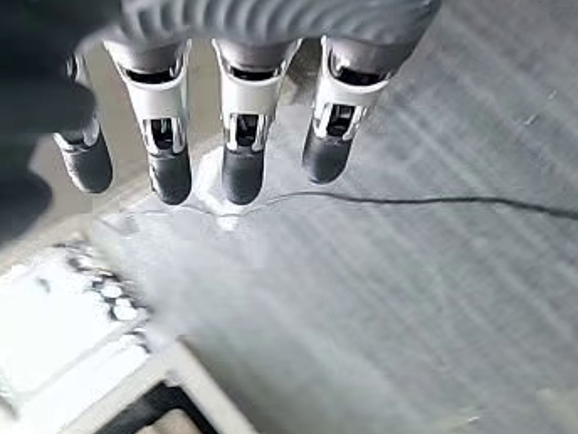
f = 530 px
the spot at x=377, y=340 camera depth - 137.9 cm
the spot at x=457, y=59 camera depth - 90.7 cm
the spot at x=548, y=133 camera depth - 87.1 cm
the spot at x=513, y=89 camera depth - 87.5 cm
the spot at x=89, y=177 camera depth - 19.5 cm
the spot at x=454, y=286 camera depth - 112.1 cm
